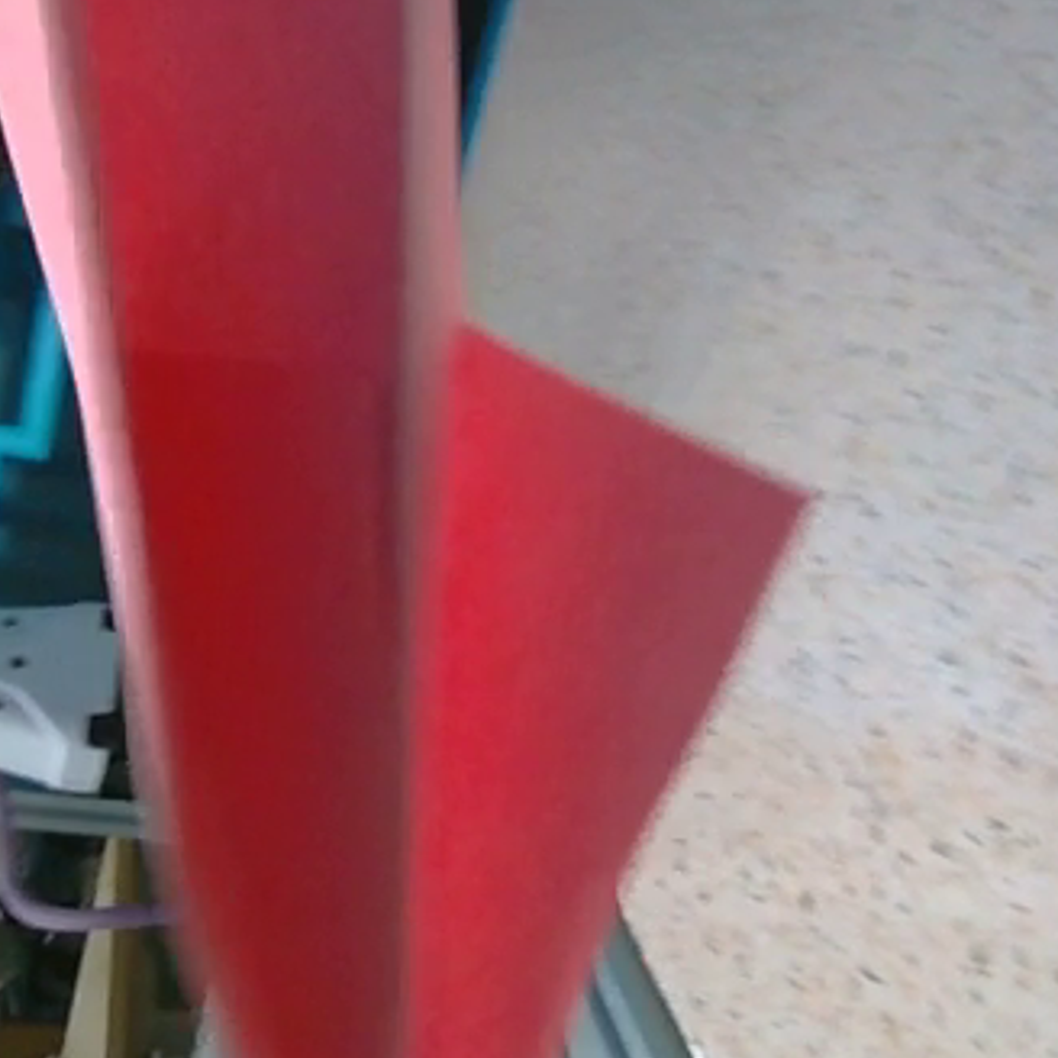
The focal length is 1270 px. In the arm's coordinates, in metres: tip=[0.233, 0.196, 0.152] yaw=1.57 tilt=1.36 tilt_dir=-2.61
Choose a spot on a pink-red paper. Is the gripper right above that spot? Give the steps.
Pink-red paper: at (266, 527)
Going straight down, the gripper lands: right of the picture
Error right in the picture ≈ 0.023 m (measured in the arm's xy plane; from this camera angle, the point appears left of the landing spot)
Error up in the picture ≈ 0.020 m
Picture right, in the arm's axes = (cos(yaw), sin(yaw)) = (cos(1.57), sin(1.57)) = (0.001, 1.000)
Picture up, in the arm's axes = (-sin(yaw), cos(yaw)) = (-1.000, 0.001)
Move = error right * picture right + error up * picture up = 0.023 * (0.001, 1.000) + 0.020 * (-1.000, 0.001) = (-0.020, 0.023) m
Target = tip + move = (0.233, 0.196) + (-0.020, 0.023) = (0.213, 0.219) m
Distance to move = sqrt((-0.020)^2 + 0.023^2) = 0.030 m
Lined up (within 0.02 m)? 0.030 >= 0.02, so no
